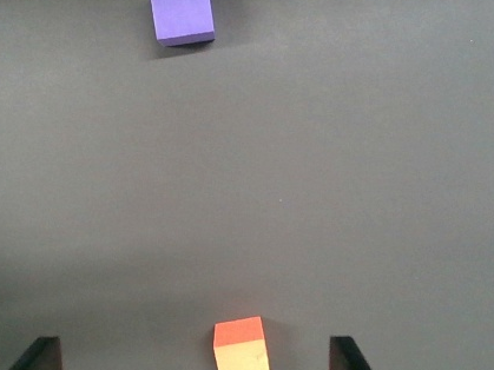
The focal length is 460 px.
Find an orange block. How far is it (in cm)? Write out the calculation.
Pixel: (241, 355)
Opposite edges: (215, 359), (266, 351)
Size in pixels = √((266 - 215)² + (359 - 351)²) = 52 px
Actual size ≈ 6.1 cm
Depth = focal length · actual size / size in pixels = 460 · 6.1 / 52 = 54.0 cm
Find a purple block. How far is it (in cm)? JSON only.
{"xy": [182, 7], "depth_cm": 47.4}
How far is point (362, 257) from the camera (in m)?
0.57
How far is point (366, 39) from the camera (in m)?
0.52
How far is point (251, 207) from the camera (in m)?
0.56
